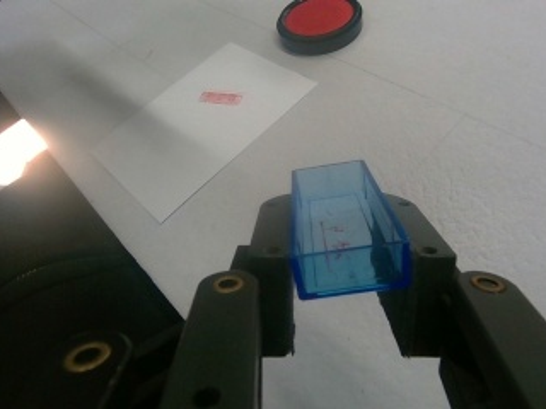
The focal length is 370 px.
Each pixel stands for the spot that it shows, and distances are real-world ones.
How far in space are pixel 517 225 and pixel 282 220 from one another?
145 millimetres

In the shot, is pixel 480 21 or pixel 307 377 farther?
pixel 480 21

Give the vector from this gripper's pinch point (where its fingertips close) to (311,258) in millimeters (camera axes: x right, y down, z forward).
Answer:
(-9, 5, -34)

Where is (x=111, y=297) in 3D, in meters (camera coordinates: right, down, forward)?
(-0.087, 0.051, 0.209)

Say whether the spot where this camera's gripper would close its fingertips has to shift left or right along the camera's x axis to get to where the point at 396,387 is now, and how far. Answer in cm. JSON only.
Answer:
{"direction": "right", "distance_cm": 3.5}

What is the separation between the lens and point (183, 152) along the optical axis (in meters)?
0.263

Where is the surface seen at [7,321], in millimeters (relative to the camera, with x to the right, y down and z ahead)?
(-139, 62, 206)

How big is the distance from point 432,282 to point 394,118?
182mm

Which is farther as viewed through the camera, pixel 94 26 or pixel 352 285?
pixel 94 26

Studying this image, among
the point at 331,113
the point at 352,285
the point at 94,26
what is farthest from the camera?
the point at 94,26

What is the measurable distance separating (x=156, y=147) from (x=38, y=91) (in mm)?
165

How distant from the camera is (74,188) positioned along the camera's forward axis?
0.274 m

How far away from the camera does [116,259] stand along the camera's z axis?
226 millimetres

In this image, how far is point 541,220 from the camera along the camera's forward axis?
0.570 feet

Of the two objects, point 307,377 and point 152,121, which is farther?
point 152,121

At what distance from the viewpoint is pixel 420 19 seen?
0.279 meters

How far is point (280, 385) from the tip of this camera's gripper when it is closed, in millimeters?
94

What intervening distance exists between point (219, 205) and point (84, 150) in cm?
13.2

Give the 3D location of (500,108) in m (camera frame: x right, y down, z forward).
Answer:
(0.140, -0.059, 0.216)

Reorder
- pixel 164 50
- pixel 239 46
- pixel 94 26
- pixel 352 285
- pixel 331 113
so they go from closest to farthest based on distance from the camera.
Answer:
1. pixel 352 285
2. pixel 331 113
3. pixel 239 46
4. pixel 164 50
5. pixel 94 26

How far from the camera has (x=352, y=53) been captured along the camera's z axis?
0.909 feet

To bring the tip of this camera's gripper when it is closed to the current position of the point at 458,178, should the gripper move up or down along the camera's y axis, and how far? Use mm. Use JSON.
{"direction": "up", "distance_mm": 21}

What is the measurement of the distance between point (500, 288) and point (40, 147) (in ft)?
1.113

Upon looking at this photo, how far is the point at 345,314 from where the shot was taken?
0.176m

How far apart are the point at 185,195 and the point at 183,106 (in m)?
0.086

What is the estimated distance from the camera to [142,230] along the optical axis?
0.770ft

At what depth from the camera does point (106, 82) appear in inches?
13.19
